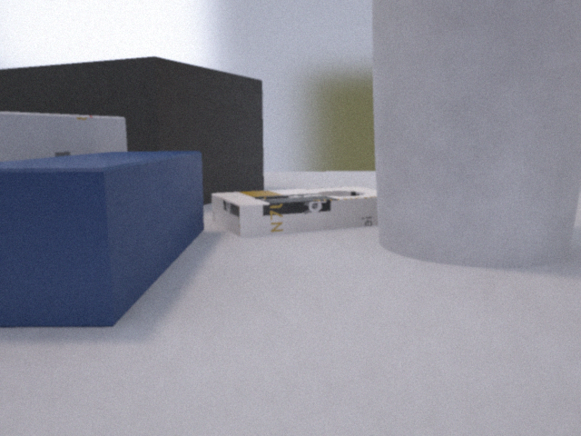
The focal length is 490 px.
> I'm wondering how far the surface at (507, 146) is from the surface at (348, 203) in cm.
9.1 cm
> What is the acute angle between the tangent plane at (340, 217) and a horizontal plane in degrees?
90°
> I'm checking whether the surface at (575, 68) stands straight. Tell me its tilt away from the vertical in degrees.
2°
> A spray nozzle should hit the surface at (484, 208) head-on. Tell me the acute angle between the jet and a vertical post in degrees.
86°
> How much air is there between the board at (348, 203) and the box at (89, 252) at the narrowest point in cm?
1.1 cm
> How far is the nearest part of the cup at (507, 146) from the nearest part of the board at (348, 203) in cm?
1.5 cm
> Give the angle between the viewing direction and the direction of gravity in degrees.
80°
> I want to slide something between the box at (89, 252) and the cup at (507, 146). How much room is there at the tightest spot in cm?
7.5 cm
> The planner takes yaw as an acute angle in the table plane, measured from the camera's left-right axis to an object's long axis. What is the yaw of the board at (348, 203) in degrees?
23°
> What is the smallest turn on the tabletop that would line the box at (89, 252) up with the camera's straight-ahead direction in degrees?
0°
